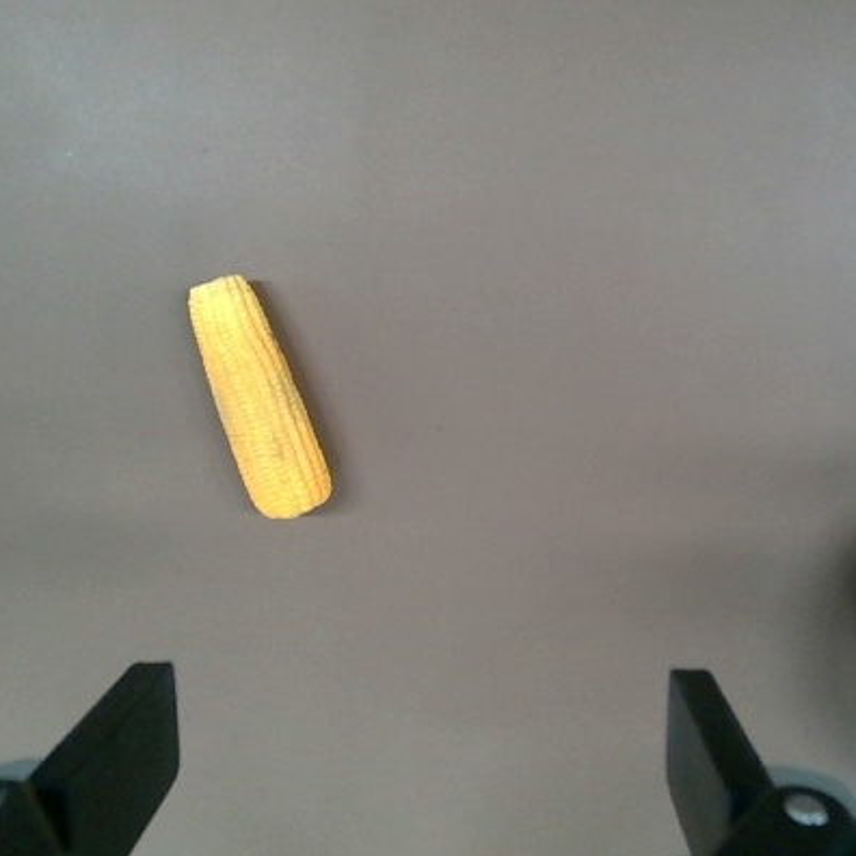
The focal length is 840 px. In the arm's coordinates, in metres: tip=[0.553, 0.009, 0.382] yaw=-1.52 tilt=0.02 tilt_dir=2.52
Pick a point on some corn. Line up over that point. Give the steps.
Corn: pixel (275, 446)
Spot straight below the gripper: (471, 396)
Offset right in the picture ~ -0.117 m
Offset up in the picture ~ -0.022 m
Picture right, in the arm's axes = (cos(yaw), sin(yaw)) = (cos(-1.52), sin(-1.52)) = (0.051, -0.999)
Picture up, in the arm's axes = (-sin(yaw), cos(yaw)) = (0.999, 0.051)
Move = offset right * picture right + offset up * picture up = -0.117 * (0.051, -0.999) + (-0.022) * (0.999, 0.051) = (-0.028, 0.116) m
Goal = tip + move = (0.553, 0.009) + (-0.028, 0.116) = (0.525, 0.125) m
Distance to move = sqrt((-0.028)**2 + 0.116**2) = 0.119 m
Lined up to begin with (within 0.02 m)? 0.119 >= 0.02, so no
